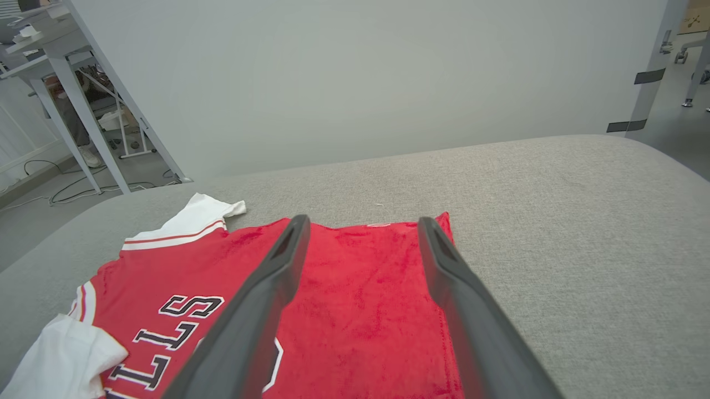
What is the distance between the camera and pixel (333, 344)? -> Estimated at 20.8cm.
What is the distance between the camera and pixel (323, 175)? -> Estimated at 44.7cm.
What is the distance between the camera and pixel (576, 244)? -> Estimated at 23.8cm.
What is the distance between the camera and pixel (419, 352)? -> Estimated at 19.2cm.
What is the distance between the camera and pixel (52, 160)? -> Estimated at 243.1cm.
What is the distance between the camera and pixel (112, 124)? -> Estimated at 225.3cm.
